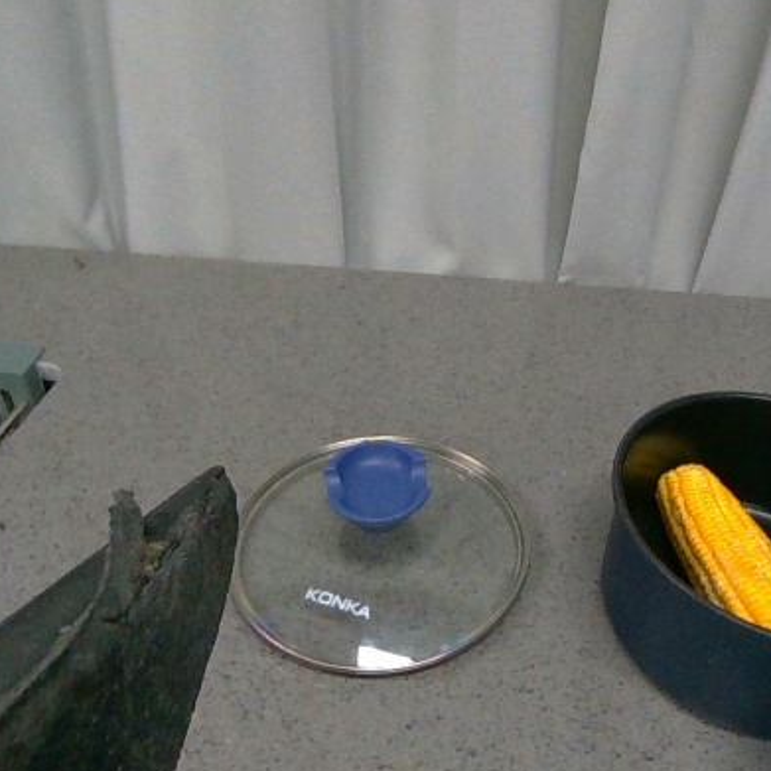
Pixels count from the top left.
Tell me the distance from the viewpoint to the lid at (383, 549). Use centimeters.
44.6 cm
Do I correct left or right to get aligned with the lid at (383, 549)?
left
In the wrist camera image, does the gripper need to move up or down to point straight at the lid at (383, 549)?
down
